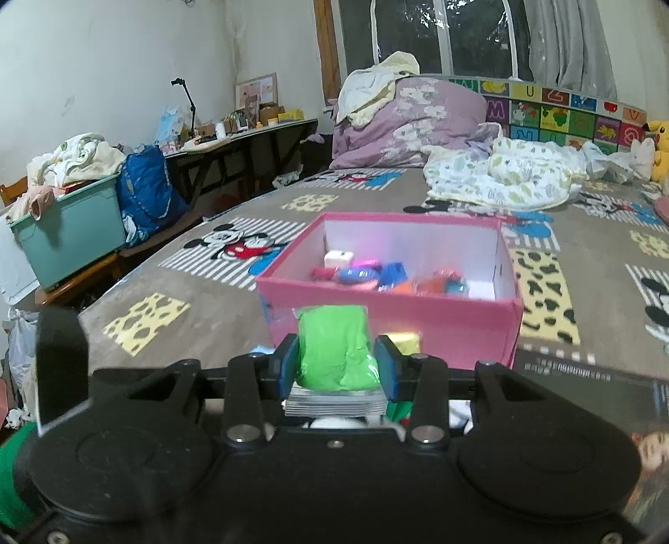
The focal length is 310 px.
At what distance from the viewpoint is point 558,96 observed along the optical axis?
115.4 centimetres

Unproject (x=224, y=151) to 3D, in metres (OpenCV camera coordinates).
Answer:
(-0.812, -0.861, 2.043)

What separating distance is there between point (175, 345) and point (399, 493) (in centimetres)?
45.3

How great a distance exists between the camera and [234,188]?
2.231 meters

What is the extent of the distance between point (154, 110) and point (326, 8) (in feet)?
4.213

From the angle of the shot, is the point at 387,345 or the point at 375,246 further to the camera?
the point at 375,246

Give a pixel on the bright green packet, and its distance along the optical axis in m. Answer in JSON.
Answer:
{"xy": [335, 347], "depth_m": 0.132}

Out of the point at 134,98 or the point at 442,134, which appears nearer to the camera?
the point at 442,134

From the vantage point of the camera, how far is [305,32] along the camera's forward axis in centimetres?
164.6

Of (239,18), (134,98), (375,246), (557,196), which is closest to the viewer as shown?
(375,246)

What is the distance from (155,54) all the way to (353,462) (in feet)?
7.266

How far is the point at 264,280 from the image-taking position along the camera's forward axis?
0.341 metres

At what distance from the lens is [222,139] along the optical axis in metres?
1.262

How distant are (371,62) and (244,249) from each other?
1.578 meters

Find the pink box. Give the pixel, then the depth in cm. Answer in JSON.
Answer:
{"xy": [389, 322], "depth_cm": 30.7}

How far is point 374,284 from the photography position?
0.419m

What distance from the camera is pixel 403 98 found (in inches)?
48.25

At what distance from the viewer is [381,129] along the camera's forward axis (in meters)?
1.236

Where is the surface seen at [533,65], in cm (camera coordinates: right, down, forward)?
(105.9, -109.6, 114.1)
